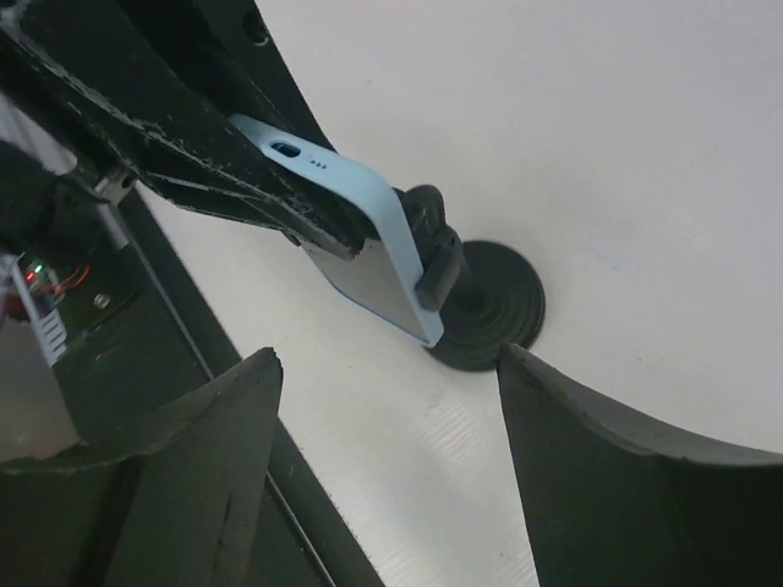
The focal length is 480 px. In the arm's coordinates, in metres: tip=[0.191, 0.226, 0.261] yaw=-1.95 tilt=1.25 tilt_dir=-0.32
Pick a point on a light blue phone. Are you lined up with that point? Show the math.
Light blue phone: pixel (379, 280)
Spot straight below the gripper: (451, 431)
Offset right in the picture ≈ -0.012 m
Offset up in the picture ≈ 0.044 m
Picture right, in the arm's axes = (cos(yaw), sin(yaw)) = (cos(-1.95), sin(-1.95)) = (-0.370, -0.929)
Picture up, in the arm's axes = (-sin(yaw), cos(yaw)) = (0.929, -0.370)
Move = offset right · picture right + offset up · picture up = -0.012 · (-0.370, -0.929) + 0.044 · (0.929, -0.370) = (0.045, -0.005) m
Goal = tip + move = (0.191, 0.226) + (0.045, -0.005) = (0.236, 0.221) m
Distance to move = √(0.045² + (-0.005)²) = 0.045 m
Lined up (within 0.02 m)? 0.045 ≥ 0.02, so no
